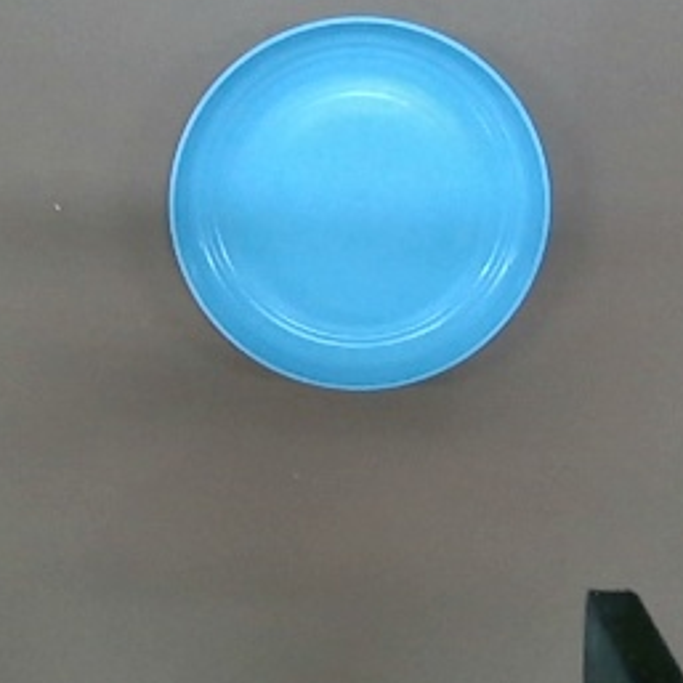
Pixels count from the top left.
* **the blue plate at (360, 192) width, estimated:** 19.7 centimetres
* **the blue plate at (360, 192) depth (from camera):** 55.3 centimetres
